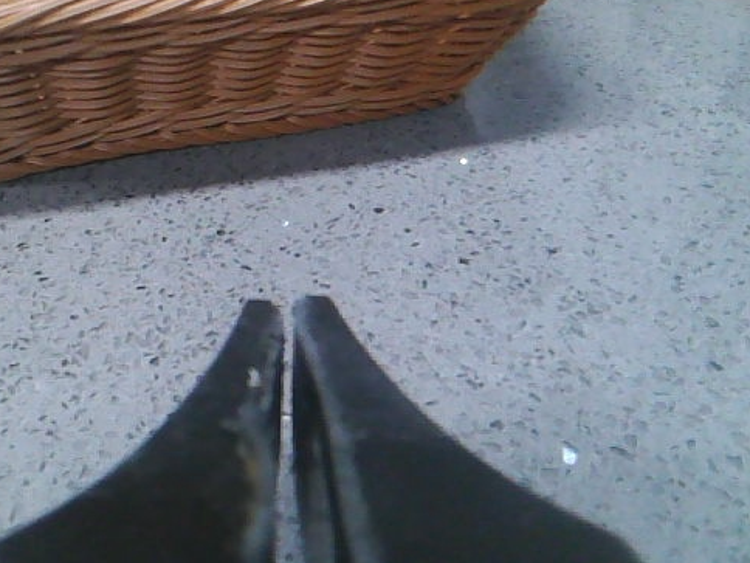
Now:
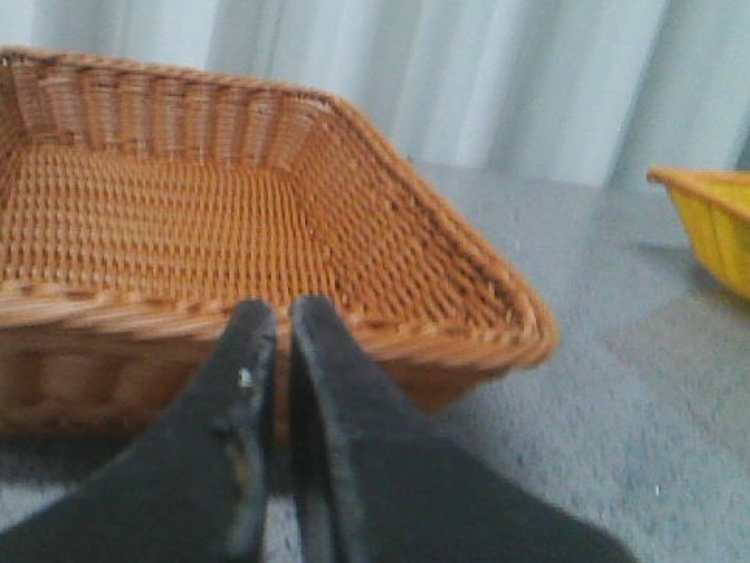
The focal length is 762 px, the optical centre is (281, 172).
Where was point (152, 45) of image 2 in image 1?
out of view
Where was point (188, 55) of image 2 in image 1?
out of view
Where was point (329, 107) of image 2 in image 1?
out of view
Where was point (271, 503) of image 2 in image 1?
[332, 179]
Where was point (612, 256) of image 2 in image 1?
out of view
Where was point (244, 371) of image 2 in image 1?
on the gripper
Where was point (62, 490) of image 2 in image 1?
[113, 207]
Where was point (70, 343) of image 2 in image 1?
[59, 47]
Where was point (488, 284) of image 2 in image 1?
out of view
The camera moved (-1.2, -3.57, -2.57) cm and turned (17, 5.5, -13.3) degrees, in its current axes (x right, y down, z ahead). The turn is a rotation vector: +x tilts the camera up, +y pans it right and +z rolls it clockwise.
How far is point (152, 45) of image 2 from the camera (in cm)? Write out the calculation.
Match in image 1: out of view, so can't triangulate
Estimated depth ≈ 66.5 cm
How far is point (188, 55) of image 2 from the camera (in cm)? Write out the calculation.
Match in image 1: out of view, so can't triangulate
Estimated depth ≈ 66.3 cm
